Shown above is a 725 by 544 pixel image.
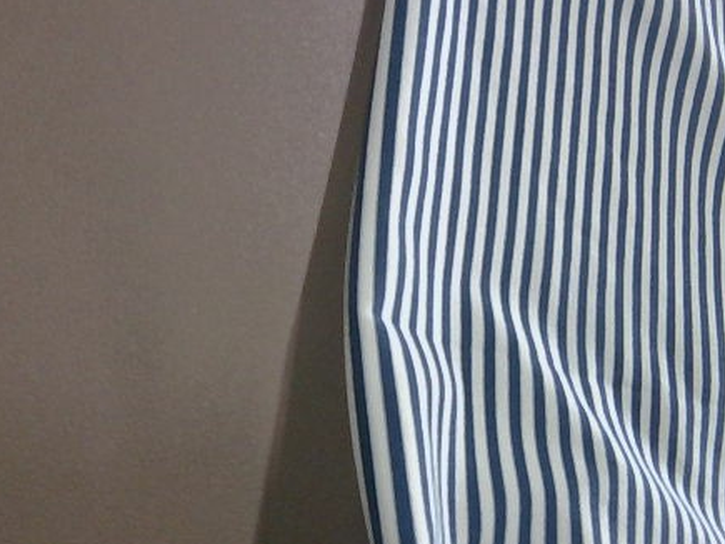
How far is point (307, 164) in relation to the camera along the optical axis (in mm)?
176

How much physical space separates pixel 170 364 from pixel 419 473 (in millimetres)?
56

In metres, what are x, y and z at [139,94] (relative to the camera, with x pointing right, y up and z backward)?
(-0.046, 0.036, -0.161)

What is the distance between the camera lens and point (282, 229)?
0.558 feet

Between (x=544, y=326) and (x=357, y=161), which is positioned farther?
(x=544, y=326)

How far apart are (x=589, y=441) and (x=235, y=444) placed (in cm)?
9.3

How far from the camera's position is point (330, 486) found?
0.538ft

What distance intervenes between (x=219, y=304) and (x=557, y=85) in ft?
0.399

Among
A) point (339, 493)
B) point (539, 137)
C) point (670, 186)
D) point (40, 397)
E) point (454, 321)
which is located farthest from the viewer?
point (670, 186)

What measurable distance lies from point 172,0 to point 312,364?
0.272ft

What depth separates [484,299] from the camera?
0.631 ft

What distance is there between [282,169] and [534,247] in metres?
0.074

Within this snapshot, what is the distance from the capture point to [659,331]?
227 millimetres

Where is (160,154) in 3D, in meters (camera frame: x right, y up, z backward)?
(-0.041, 0.024, -0.161)

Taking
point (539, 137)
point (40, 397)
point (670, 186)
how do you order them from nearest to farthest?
point (40, 397), point (539, 137), point (670, 186)

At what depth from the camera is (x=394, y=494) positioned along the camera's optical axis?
0.520 feet

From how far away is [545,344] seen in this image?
20.0 cm

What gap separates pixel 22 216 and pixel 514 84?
0.431ft

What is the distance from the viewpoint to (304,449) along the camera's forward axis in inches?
6.41

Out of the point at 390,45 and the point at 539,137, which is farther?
the point at 539,137

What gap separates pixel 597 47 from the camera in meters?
0.236

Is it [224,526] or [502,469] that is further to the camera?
[502,469]

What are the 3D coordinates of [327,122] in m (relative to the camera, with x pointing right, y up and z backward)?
(-0.008, 0.034, -0.180)
